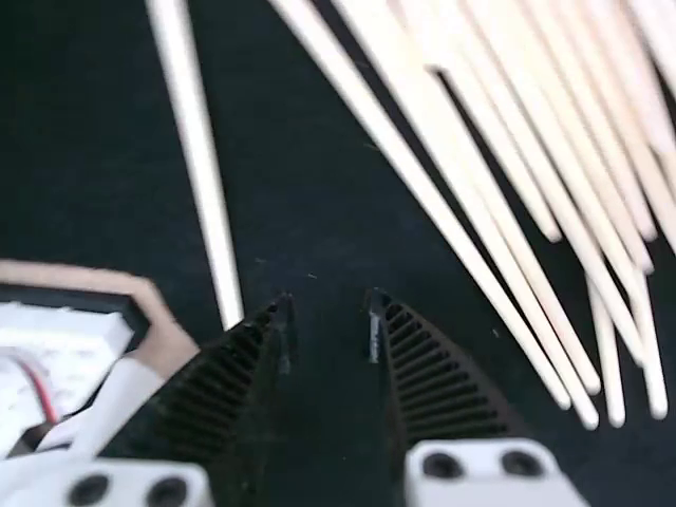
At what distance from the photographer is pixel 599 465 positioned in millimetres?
202

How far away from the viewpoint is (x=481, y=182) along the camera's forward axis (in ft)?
0.479

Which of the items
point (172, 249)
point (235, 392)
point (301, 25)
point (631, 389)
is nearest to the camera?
point (235, 392)

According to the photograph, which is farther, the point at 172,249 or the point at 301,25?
the point at 172,249

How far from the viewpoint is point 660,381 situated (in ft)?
0.594

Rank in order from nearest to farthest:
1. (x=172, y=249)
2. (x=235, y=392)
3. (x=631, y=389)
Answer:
(x=235, y=392) → (x=172, y=249) → (x=631, y=389)

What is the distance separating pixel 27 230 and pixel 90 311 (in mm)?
31

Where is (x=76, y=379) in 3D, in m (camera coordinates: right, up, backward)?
(-0.078, -0.040, -0.148)

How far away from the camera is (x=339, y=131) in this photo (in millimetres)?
140

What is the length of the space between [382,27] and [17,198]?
116 mm

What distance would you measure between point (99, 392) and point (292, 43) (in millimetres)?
117

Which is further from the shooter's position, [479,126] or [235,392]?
[479,126]

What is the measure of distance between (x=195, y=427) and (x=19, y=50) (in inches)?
4.34

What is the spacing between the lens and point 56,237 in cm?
14.8

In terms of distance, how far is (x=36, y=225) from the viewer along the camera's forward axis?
147mm

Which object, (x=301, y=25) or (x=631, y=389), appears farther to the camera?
(x=631, y=389)

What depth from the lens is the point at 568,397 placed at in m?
0.183

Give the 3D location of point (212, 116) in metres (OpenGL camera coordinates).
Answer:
(-0.034, 0.037, -0.137)

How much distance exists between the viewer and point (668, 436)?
0.199 meters

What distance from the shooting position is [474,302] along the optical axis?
166 millimetres

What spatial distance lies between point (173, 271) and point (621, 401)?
0.173m

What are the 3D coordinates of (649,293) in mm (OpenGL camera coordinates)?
(111, -16, -168)

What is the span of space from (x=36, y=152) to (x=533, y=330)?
0.169 meters
